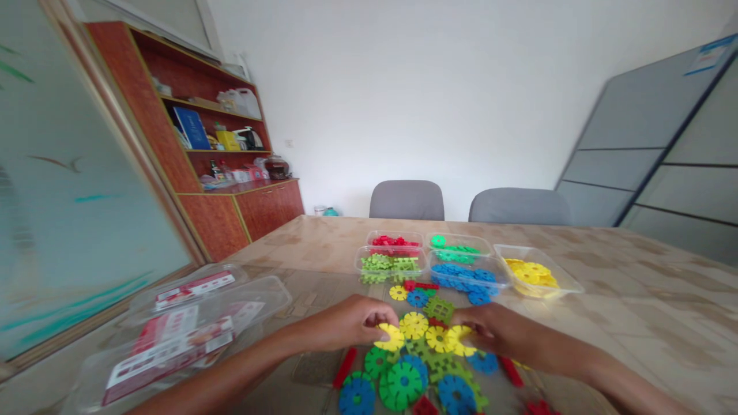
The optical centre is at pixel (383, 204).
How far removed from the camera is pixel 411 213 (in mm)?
1022

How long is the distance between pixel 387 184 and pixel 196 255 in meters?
1.653

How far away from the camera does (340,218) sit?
30.42 inches

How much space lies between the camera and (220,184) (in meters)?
1.390

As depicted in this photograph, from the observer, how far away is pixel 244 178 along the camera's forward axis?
5.236ft

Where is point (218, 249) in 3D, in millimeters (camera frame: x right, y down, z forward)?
(-1277, 462, 1405)

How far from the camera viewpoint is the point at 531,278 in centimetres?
36.6

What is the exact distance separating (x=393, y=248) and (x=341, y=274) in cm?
15.4

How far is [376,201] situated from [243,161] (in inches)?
55.85

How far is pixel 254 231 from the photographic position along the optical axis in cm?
134.0

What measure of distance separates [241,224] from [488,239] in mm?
1488

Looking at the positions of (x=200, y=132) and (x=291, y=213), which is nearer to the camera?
(x=200, y=132)

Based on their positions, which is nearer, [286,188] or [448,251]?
[448,251]

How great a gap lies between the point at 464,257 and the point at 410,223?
0.949 feet

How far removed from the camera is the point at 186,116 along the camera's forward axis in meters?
1.101

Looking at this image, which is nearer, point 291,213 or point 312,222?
point 312,222

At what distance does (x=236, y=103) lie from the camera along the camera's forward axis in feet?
4.689

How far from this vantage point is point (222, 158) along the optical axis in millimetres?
1447

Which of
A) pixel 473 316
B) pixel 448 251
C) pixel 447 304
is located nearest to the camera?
pixel 473 316

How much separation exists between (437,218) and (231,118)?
1896 mm

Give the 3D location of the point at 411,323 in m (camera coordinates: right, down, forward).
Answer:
(0.045, 0.257, 0.295)

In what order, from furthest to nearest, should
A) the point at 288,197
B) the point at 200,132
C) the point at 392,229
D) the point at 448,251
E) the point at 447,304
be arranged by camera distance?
the point at 288,197 > the point at 200,132 > the point at 392,229 > the point at 448,251 > the point at 447,304

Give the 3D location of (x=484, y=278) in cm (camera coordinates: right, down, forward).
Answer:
(22.2, 21.3, 39.8)
